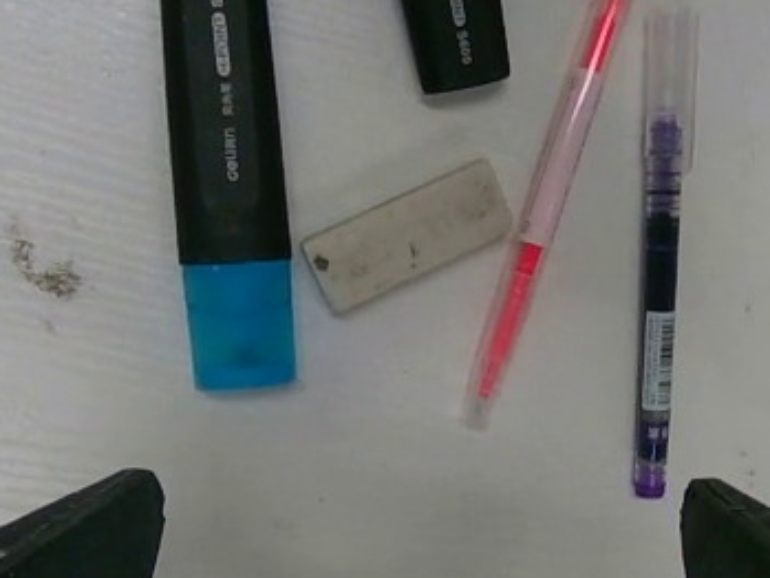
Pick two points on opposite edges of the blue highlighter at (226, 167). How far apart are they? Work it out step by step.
Actual size ≈ 2.7 cm
Edge pixels: (172, 172), (284, 162)
Size in the image = sqrt((284 - 172)^2 + (172 - 162)^2) = 112 px
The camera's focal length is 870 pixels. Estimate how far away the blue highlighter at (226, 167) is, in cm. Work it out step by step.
Distance from the camera = focal length * actual size / size in the image = 870 * 2.7 / 112 = 21.0 cm
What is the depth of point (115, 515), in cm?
13.1
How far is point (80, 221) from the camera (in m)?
0.212
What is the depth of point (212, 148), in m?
0.203
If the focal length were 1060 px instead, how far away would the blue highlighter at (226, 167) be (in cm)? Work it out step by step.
Distance from the camera = focal length * actual size / size in the image = 1060 * 2.7 / 112 = 25.6 cm
